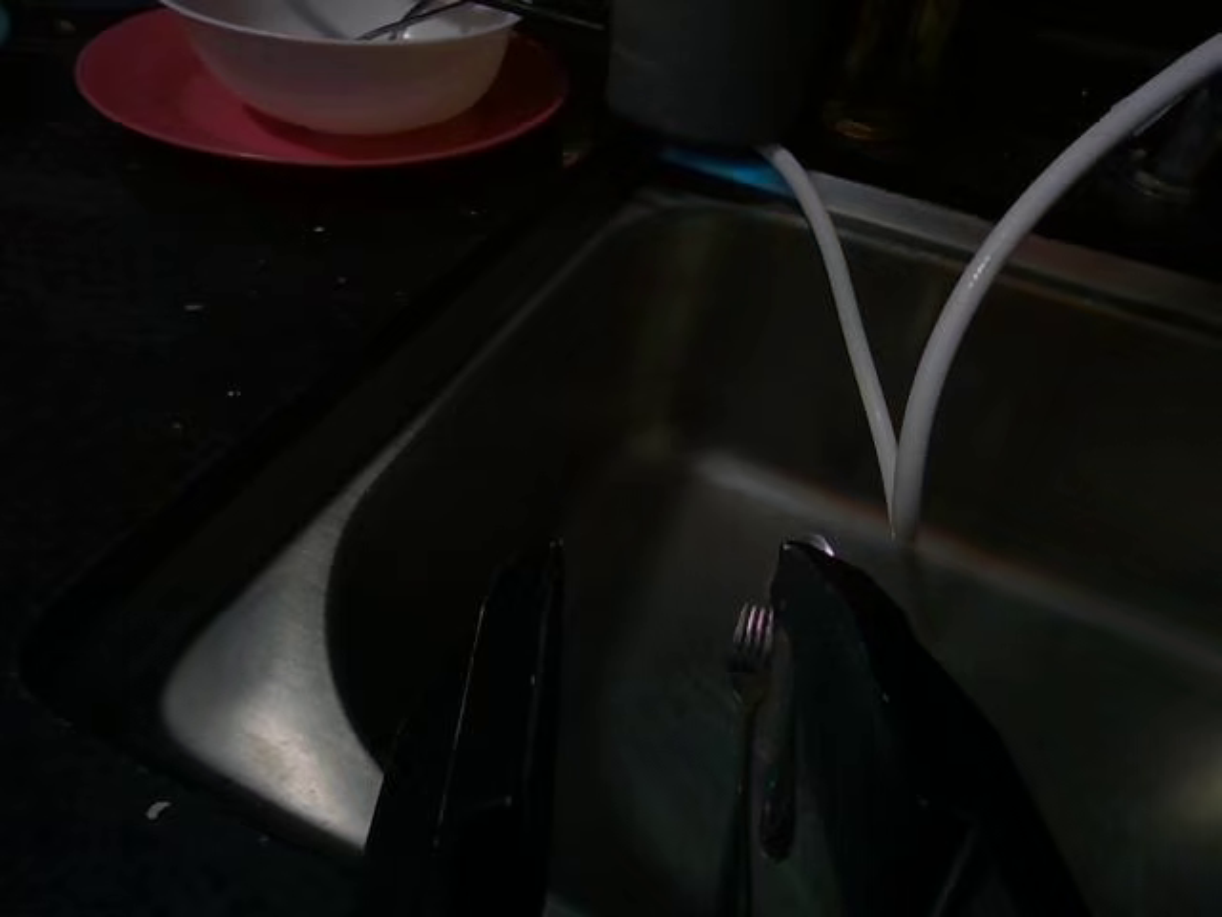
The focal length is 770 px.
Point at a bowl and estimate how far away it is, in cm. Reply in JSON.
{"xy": [291, 58], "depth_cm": 29.3}
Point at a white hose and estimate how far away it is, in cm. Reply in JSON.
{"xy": [783, 161], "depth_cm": 41.1}
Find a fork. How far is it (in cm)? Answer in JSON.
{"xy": [749, 663], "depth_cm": 44.3}
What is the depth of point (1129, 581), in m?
0.472
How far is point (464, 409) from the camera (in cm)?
29.7
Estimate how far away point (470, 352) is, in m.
0.304
